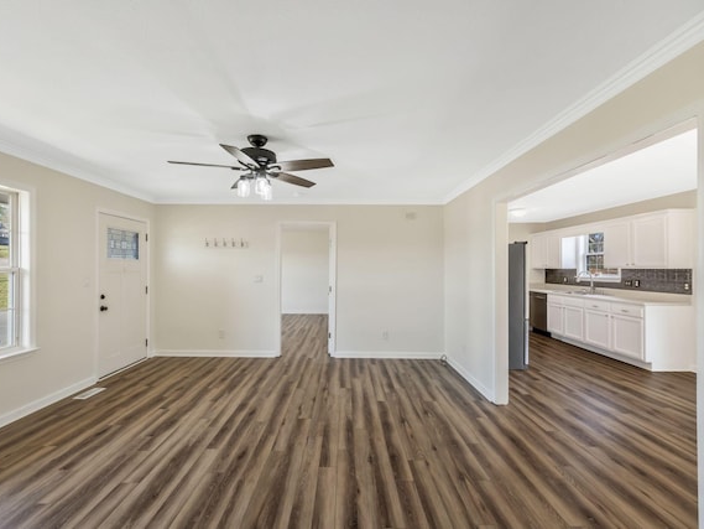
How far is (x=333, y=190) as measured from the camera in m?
4.05

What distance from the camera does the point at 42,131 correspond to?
225 centimetres

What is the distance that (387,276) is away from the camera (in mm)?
4637

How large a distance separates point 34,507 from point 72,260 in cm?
244

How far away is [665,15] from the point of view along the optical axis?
1.30m

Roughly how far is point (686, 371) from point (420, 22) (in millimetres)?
5678

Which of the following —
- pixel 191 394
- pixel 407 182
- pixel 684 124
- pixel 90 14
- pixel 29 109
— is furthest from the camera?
pixel 407 182

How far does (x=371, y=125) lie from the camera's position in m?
2.21

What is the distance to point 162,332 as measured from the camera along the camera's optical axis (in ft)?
14.7

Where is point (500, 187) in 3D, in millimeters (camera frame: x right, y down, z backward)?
(1491, -776, -3018)

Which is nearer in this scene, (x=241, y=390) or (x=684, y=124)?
(x=684, y=124)

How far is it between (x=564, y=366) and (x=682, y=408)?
1285 mm

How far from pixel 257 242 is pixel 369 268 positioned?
183 centimetres

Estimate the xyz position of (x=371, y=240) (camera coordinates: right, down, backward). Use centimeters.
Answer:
(30, -37, -464)

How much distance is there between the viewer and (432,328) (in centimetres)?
465

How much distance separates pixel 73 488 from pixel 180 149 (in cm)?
264

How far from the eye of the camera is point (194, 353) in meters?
4.49

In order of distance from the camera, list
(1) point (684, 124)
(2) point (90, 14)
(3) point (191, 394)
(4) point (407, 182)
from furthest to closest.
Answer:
1. (4) point (407, 182)
2. (3) point (191, 394)
3. (1) point (684, 124)
4. (2) point (90, 14)

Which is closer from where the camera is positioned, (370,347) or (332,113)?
(332,113)

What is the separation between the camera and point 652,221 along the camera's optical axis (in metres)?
4.53

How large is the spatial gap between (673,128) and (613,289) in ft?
16.8

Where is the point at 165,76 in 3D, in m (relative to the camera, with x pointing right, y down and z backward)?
(-1.07, -1.07, -1.60)

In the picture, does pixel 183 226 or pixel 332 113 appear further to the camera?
pixel 183 226
